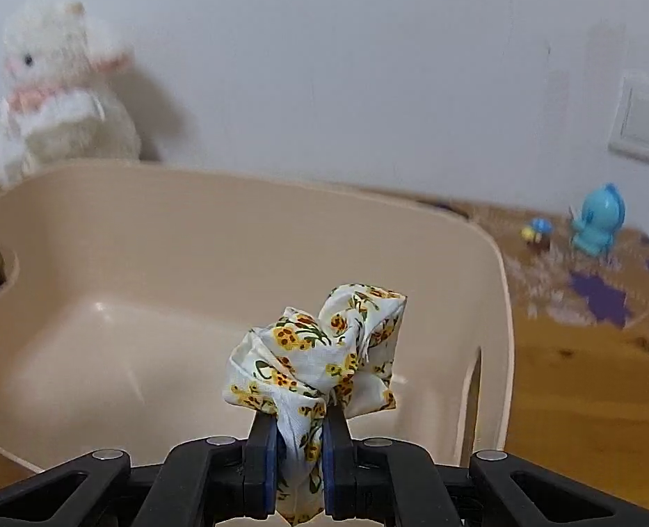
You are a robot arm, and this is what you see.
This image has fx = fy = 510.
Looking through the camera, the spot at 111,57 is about 42.4 centimetres away.
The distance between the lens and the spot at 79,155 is 44.7 centimetres.
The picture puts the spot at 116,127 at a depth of 47.9 centimetres.
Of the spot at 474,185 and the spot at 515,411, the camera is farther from the spot at 474,185.
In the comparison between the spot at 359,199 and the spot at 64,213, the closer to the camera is the spot at 359,199.
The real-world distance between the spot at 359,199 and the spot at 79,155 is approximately 30.7 centimetres.
